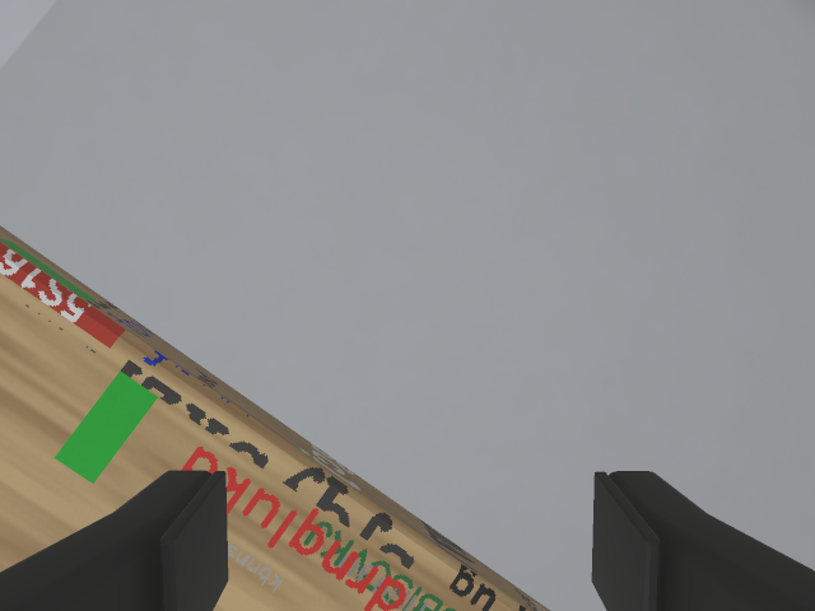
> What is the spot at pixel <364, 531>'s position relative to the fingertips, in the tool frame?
left by 1.1 centimetres / down by 2.3 centimetres / forward by 5.5 centimetres
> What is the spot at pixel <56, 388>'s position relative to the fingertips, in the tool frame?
left by 8.1 centimetres / up by 1.3 centimetres / forward by 4.8 centimetres
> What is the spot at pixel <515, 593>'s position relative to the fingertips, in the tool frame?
right by 2.8 centimetres / down by 4.8 centimetres / forward by 7.2 centimetres
